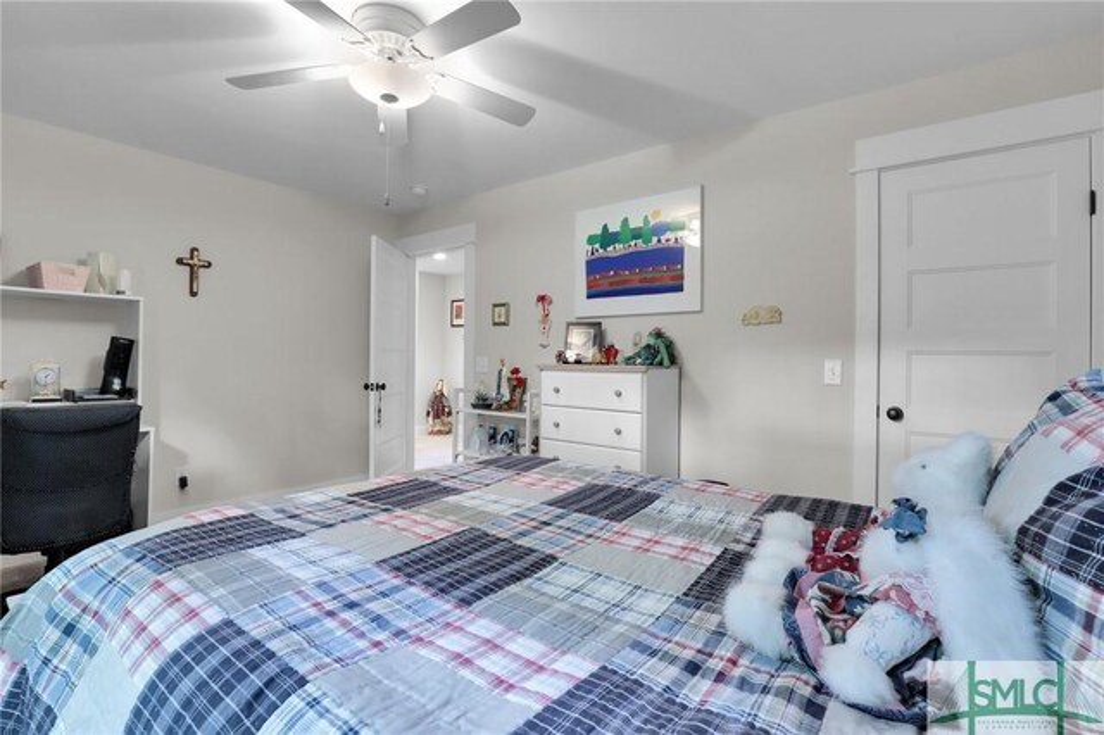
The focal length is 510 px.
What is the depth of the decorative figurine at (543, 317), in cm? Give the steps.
Edges: (544, 293), (544, 348)
Actual size ≈ 37.9 cm
Size in the image = 348 − 293 = 55 px
Depth = focal length × actual size ÷ size in the image = 510 × 37.9 ÷ 55 = 351.4 cm
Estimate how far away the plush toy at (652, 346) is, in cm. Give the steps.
Edges: (622, 359), (677, 359)
Actual size ≈ 31.1 cm
Size in the image = 677 − 622 = 55 px
Depth = focal length × actual size ÷ size in the image = 510 × 31.1 ÷ 55 = 288.4 cm
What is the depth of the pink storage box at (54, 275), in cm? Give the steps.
Edges: (26, 273), (88, 279)
Actual size ≈ 32.3 cm
Size in the image = √((88 − 26)² + (279 − 273)²) = 62 px
Depth = focal length × actual size ÷ size in the image = 510 × 32.3 ÷ 62 = 265.7 cm
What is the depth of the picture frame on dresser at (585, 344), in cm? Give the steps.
Edges: (583, 320), (583, 363)
Actual size ≈ 27.2 cm
Size in the image = 363 − 320 = 43 px
Depth = focal length × actual size ÷ size in the image = 510 × 27.2 ÷ 43 = 322.6 cm
